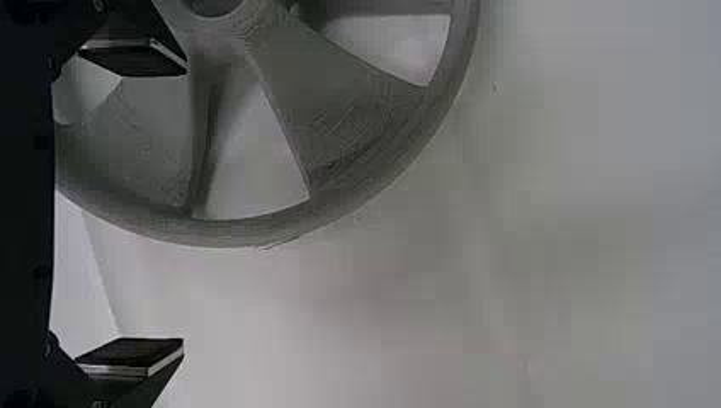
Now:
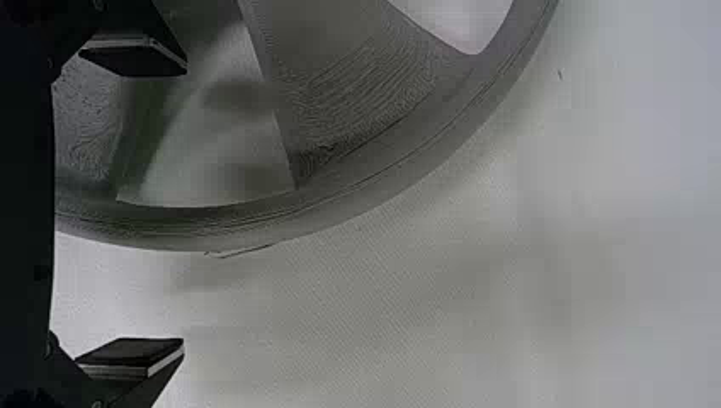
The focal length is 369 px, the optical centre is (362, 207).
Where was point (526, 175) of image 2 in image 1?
[472, 167]
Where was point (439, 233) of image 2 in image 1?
[414, 217]
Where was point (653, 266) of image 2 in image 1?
[574, 221]
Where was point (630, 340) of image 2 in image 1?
[560, 276]
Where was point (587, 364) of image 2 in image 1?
[530, 296]
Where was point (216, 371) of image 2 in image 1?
[274, 327]
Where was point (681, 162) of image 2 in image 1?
[588, 142]
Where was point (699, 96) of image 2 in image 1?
[598, 90]
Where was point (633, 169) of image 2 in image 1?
[552, 152]
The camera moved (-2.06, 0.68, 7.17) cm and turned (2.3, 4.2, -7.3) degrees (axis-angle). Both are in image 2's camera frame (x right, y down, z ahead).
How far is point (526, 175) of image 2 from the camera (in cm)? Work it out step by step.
Same point in image 1: (472, 167)
Lens distortion: small
With the camera's turn undone = (472, 167) rotated by (-2.3, -4.2, 7.3) degrees = (446, 195)
Shift in x = 446 - 526 = -80 px
Pixels from centre = 446 - 362 = 84 px
Depth = (focal length * move right - pixels from centre * move ahead) / shift = (369 * (-2.06) - 84 * 7.17) / (-80) = (-760.14 - 602.28) / (-80) = -1362.42 / (-80) = 17.0 cm
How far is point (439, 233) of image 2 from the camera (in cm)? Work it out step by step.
Same point in image 1: (414, 217)
Lens distortion: small
With the camera's turn undone = (414, 217) rotated by (-2.3, -4.2, 7.3) degrees = (384, 236)
Shift in x = 384 - 439 = -55 px
Pixels from centre = 384 - 362 = 22 px
Depth = (focal length * move right - pixels from centre * move ahead) / shift = (369 * (-2.06) - 22 * 7.17) / (-55) = (-760.14 - 157.74) / (-55) = -917.88 / (-55) = 16.7 cm
